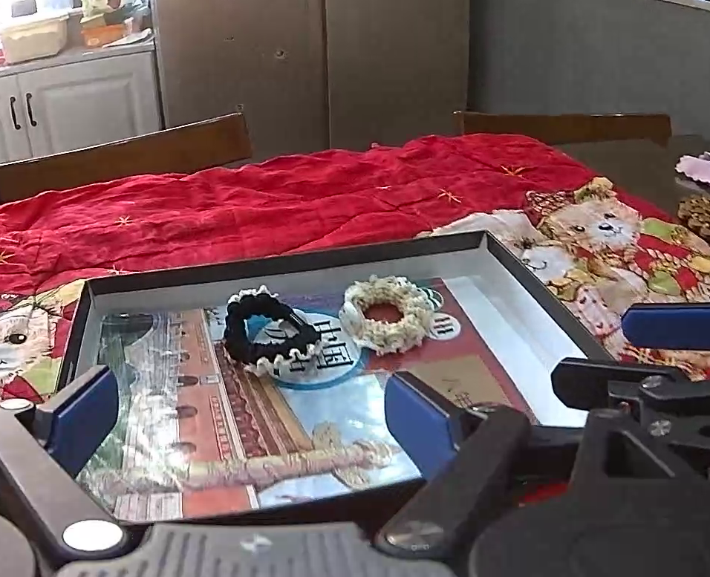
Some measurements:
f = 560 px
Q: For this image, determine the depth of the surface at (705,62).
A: I'd say 90.2 cm.
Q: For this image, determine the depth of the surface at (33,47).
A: I'd say 145.7 cm.
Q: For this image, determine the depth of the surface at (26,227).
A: I'd say 50.9 cm.
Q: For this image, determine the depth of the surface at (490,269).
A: I'd say 44.1 cm.
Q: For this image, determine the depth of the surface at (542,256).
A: I'd say 49.0 cm.
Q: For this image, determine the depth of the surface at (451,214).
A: I'd say 55.0 cm.
